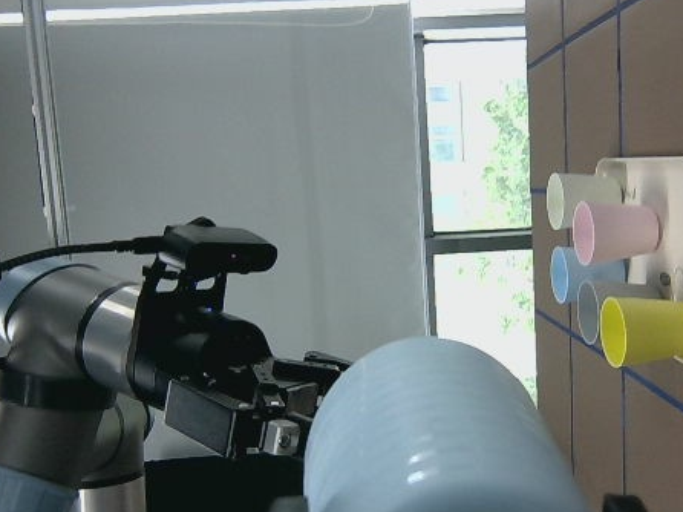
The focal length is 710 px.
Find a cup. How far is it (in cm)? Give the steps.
Position in the image: (642, 331)
Edges: (649, 299), (649, 361)
Size in the image = 361 - 299 = 62 px
Actual size: about 6.5 cm
Depth = focal length * actual size / size in the image = 710 * 6.5 / 62 = 74.4 cm
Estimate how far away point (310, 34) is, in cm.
235.2
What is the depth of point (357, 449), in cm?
14.3
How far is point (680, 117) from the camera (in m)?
0.760
